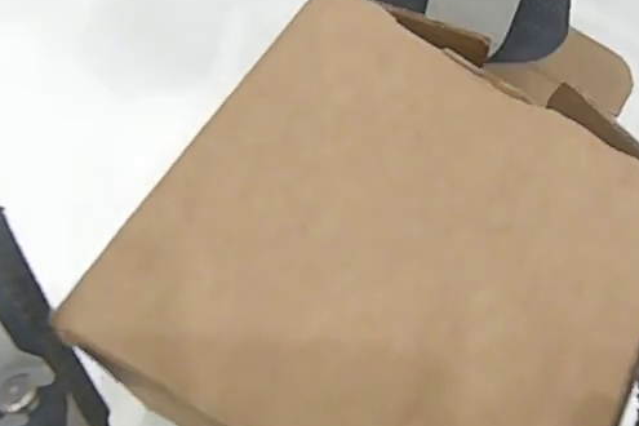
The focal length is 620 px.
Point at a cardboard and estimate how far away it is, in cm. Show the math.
Position in the image: (394, 282)
Opposite edges: (190, 144), (623, 405)
Size in pixels = √((623 − 190)² + (405 − 144)²) = 506 px
Actual size ≈ 8.1 cm
Depth = focal length × actual size / size in pixels = 620 × 8.1 / 506 = 9.9 cm
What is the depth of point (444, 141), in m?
0.10
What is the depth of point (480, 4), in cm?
14.8
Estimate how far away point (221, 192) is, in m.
0.10
